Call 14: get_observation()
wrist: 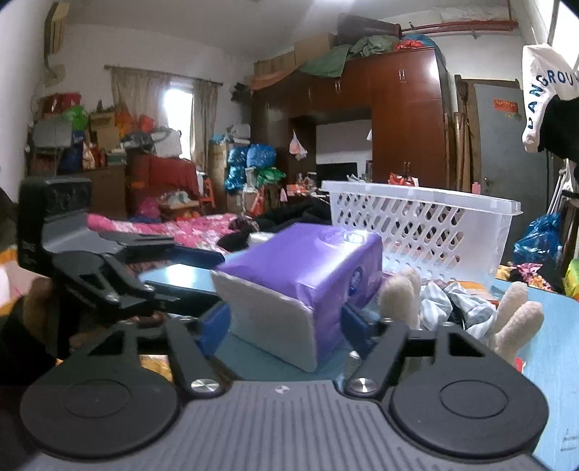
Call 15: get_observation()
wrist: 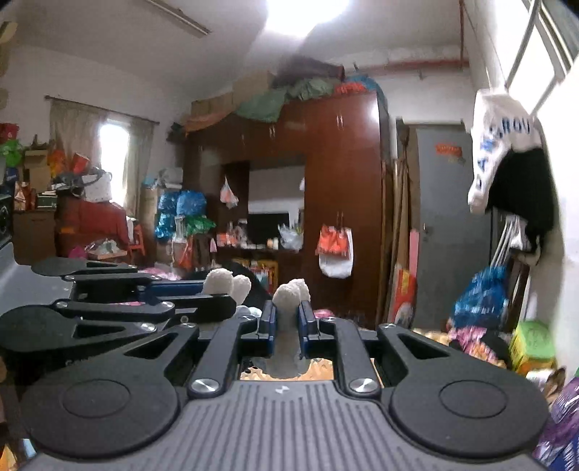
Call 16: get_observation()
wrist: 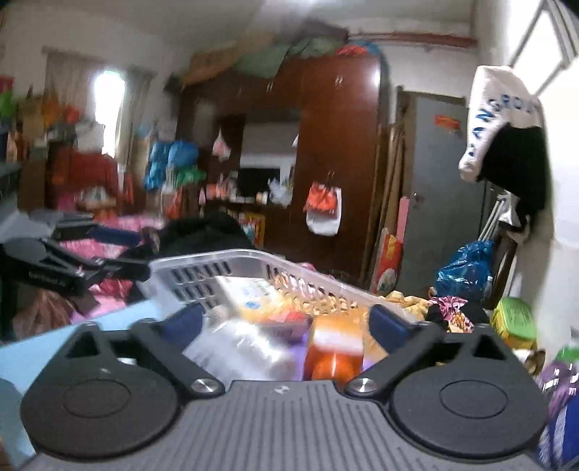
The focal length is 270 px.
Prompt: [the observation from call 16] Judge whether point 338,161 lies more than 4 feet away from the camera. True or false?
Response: True

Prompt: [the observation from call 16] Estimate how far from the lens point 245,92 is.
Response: 8.8 feet

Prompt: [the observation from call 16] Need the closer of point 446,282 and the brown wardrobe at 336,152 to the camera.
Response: Point 446,282

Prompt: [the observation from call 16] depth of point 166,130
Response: 10.3 feet

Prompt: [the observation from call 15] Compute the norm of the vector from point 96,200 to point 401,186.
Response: 10.6 feet

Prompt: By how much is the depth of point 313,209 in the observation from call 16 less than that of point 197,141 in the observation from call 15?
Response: 2.9 feet

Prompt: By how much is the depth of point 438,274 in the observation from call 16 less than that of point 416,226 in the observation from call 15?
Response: 3.6 feet

